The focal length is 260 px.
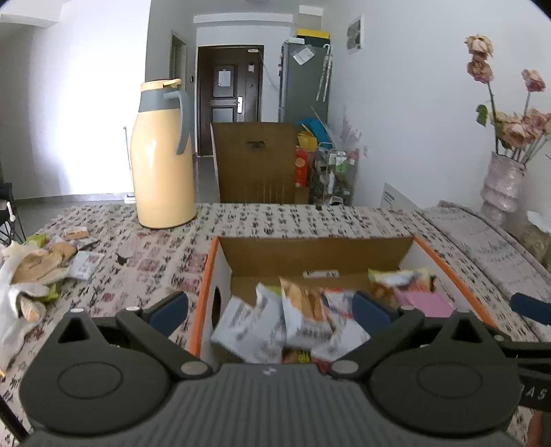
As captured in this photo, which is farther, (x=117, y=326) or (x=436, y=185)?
(x=436, y=185)

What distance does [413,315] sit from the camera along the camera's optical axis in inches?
3.24

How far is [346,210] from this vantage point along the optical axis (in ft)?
2.14

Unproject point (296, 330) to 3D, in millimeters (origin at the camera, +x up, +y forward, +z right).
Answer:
(-91, 222, 24)

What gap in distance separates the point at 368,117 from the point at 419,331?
1.99 metres

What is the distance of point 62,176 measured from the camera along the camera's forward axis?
94.62 inches

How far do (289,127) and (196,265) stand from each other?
949 millimetres

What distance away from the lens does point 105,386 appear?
4.3 centimetres

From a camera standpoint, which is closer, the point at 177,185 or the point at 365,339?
the point at 365,339

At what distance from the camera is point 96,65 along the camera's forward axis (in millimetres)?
1863

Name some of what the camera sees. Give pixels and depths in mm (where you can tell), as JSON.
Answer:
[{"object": "white bag", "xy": [38, 265]}, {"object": "tall yellow thermos jug", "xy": [162, 165], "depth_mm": 465}]

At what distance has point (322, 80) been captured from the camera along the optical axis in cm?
260.5

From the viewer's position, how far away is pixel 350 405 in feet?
0.14

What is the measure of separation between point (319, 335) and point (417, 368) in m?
0.18

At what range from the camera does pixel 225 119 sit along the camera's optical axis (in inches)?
173.46

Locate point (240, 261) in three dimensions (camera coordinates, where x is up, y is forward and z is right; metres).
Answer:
(-0.047, 0.380, -0.046)

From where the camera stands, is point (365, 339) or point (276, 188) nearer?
point (365, 339)

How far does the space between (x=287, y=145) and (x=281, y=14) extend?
387.2cm
